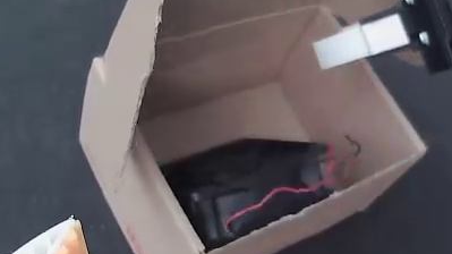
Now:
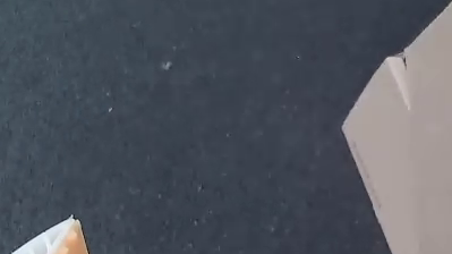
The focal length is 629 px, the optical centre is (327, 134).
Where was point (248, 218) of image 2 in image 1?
[17, 195]
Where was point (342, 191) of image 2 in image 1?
[81, 178]
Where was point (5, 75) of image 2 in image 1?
out of view
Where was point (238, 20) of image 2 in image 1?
[14, 66]
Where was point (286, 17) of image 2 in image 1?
[45, 65]
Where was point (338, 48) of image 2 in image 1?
[80, 85]
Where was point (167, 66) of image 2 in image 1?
out of view
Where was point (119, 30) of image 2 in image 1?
out of view
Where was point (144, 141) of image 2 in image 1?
out of view
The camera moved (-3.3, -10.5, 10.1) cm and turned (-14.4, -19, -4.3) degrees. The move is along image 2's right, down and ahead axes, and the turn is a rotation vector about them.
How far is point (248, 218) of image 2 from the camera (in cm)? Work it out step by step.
Match in image 1: (17, 195)
Lens distortion: too large to triangulate
Depth by eye ≈ 29.0 cm
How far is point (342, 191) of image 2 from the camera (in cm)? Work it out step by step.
Match in image 1: (81, 178)
Lens distortion: too large to triangulate
Depth by eye ≈ 30.3 cm
